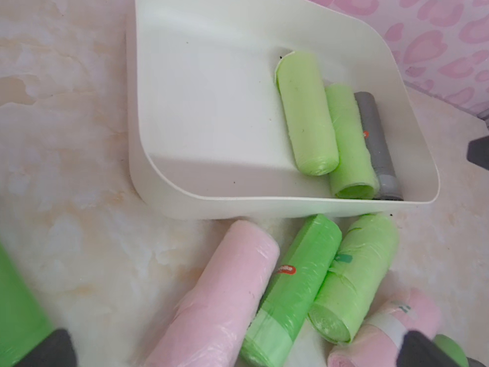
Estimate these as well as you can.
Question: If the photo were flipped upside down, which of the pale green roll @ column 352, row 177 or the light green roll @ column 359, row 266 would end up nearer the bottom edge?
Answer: The pale green roll.

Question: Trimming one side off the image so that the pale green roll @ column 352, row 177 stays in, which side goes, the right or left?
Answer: Left.

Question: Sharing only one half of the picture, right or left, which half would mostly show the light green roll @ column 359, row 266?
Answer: Right.

